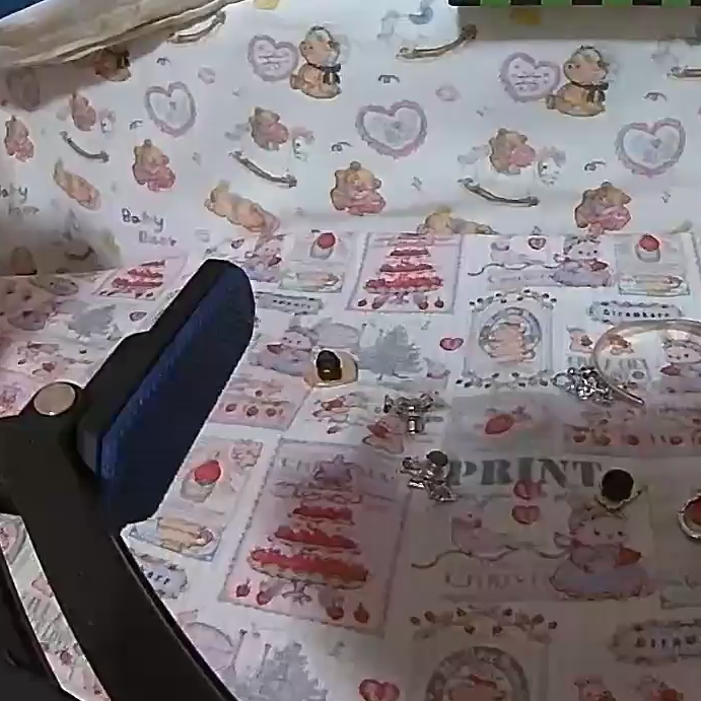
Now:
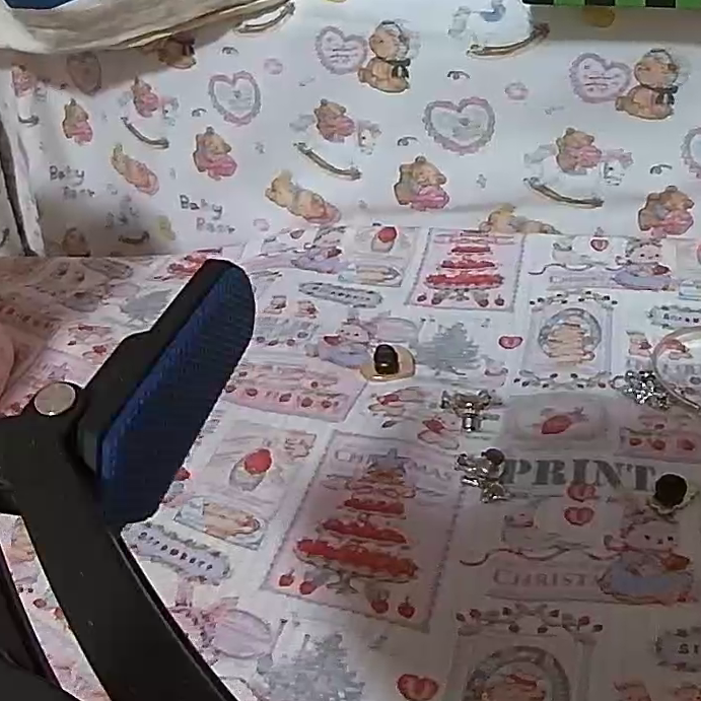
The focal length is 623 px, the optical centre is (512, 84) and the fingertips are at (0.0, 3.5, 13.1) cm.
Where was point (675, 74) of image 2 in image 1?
[605, 71]
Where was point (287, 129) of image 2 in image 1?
[223, 138]
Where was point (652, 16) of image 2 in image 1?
[579, 14]
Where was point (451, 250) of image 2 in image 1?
[390, 253]
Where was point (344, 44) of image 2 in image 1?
[275, 51]
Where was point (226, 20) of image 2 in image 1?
[160, 31]
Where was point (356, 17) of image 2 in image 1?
[287, 24]
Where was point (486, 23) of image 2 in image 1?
[415, 26]
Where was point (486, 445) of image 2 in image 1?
[430, 447]
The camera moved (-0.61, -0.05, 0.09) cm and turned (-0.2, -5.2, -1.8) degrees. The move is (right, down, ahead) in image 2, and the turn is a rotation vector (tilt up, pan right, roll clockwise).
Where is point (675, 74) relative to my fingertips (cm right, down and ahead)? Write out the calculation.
Same point in image 1: (605, 71)
Lens distortion: too large to triangulate
Depth ≈ 29.5 cm
Right of the camera ≈ 7.9 cm
Down from the camera ≈ -0.5 cm
From the fingertips = (right, down, depth) - fingertips = (7.9, -0.5, 29.5) - (0.0, 3.5, 13.1) = (7.9, -4.0, 16.4) cm
Between the fingers? no
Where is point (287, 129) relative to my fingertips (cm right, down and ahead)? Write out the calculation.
Same point in image 1: (223, 138)
Lens distortion: too large to triangulate
Depth ≈ 33.4 cm
Right of the camera ≈ -12.7 cm
Down from the camera ≈ 2.5 cm
From the fingertips = (right, down, depth) - fingertips = (-12.7, 2.5, 33.4) - (0.0, 3.5, 13.1) = (-12.7, -1.0, 20.3) cm
Between the fingers? no
